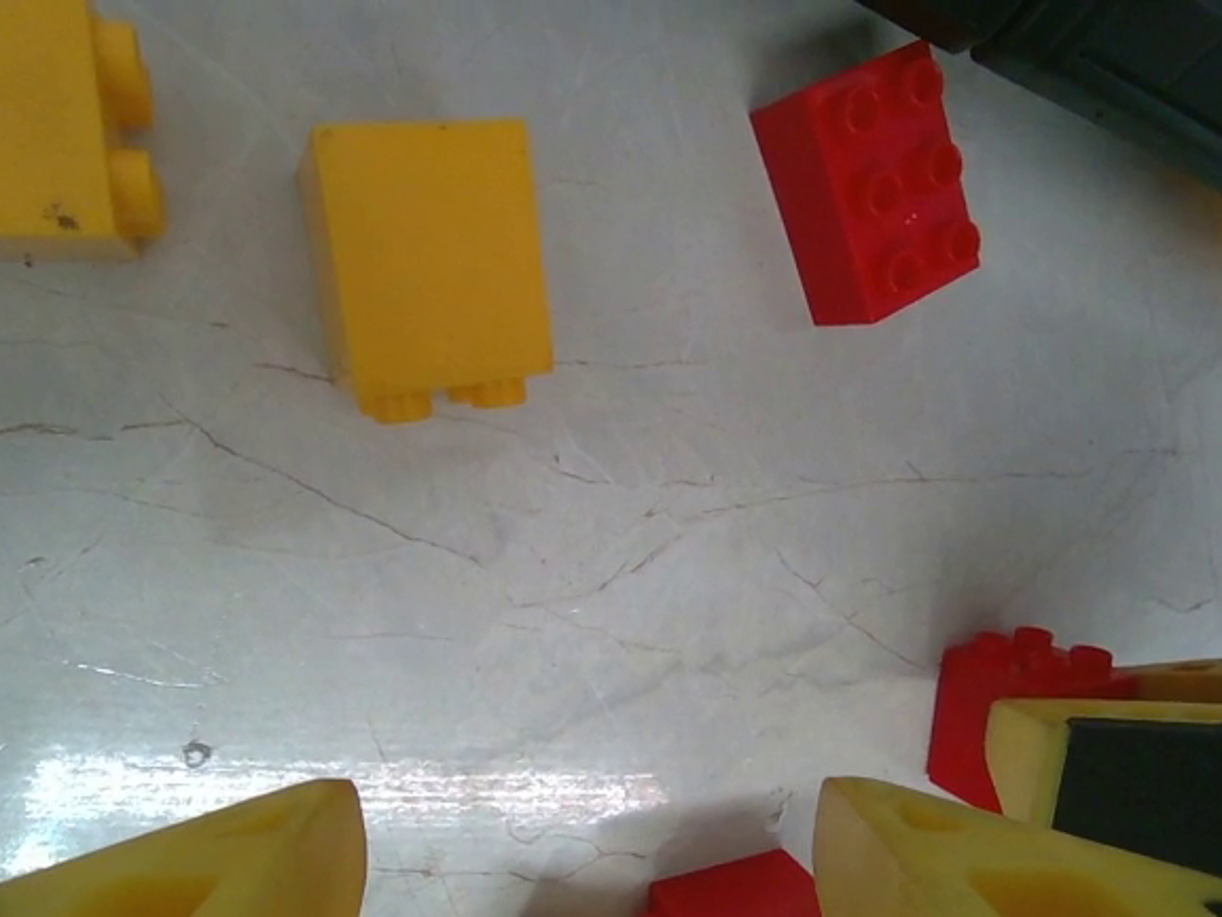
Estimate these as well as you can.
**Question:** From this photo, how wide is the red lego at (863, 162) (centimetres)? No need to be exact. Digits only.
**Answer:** 4

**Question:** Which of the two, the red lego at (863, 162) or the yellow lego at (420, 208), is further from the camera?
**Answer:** red lego

